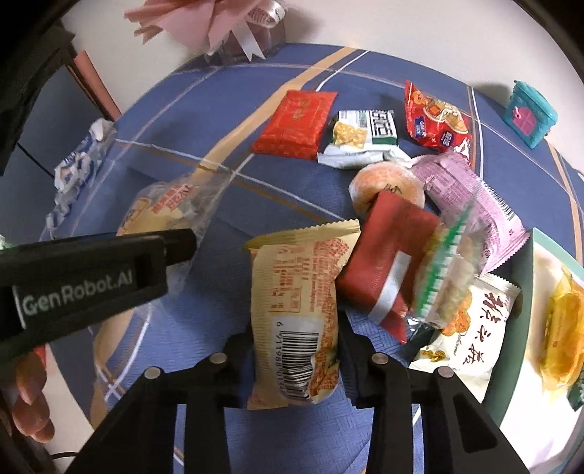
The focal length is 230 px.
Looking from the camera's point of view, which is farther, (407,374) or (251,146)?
(251,146)

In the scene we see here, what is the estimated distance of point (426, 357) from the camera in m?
0.102

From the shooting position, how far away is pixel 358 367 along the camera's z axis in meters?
0.072

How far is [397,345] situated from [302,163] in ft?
0.491

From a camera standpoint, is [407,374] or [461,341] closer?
[407,374]

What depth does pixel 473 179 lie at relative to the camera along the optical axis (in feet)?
0.356

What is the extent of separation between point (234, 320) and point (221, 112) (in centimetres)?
23.6

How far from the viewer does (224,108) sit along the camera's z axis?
0.222 meters

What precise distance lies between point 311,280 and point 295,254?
0.014 meters

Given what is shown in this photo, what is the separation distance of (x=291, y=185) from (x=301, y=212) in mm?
25

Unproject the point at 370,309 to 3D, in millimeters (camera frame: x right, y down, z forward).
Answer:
(38, 27, 108)

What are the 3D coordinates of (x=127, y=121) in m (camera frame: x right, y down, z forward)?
(-0.326, -0.263, 0.284)

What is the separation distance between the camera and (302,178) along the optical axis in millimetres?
166

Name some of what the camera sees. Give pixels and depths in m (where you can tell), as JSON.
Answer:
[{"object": "barcode", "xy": [297, 358], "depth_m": 0.083}, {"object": "teal toy box", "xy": [529, 113]}, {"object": "cake", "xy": [160, 211]}, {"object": "tray", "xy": [525, 321]}, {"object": "round bun", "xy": [387, 186], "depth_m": 0.124}, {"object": "dark red pack", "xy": [387, 251], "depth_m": 0.106}]

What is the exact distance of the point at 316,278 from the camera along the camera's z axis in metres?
0.091

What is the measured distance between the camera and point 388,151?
0.443ft

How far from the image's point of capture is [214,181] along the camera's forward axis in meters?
0.177

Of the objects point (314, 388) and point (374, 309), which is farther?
point (374, 309)
